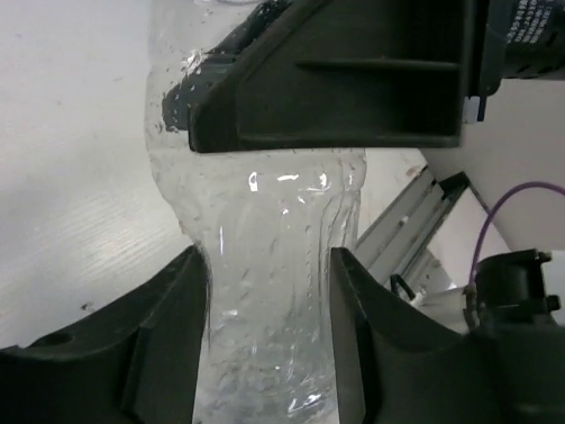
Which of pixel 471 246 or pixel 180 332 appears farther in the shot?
pixel 471 246

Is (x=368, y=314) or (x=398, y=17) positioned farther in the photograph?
(x=398, y=17)

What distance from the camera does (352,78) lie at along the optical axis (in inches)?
5.09

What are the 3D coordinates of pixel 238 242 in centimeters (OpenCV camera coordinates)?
(-1.9, 1.3, 19.2)

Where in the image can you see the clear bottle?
[261,271]

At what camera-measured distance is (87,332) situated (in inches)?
3.05

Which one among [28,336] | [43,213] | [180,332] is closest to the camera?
[180,332]

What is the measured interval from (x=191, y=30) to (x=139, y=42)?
0.972 feet

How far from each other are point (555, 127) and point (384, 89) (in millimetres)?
628

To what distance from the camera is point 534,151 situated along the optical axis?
2.182 feet

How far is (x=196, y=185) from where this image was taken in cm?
17.9

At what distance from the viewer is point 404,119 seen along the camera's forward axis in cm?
13.8

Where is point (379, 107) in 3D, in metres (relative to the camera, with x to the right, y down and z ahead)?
(0.030, -0.032, 0.134)

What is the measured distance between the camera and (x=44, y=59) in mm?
358

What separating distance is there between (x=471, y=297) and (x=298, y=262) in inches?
13.01

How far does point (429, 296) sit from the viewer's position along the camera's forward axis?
21.14 inches

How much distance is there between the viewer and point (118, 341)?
0.072 metres

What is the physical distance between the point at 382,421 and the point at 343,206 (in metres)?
0.135
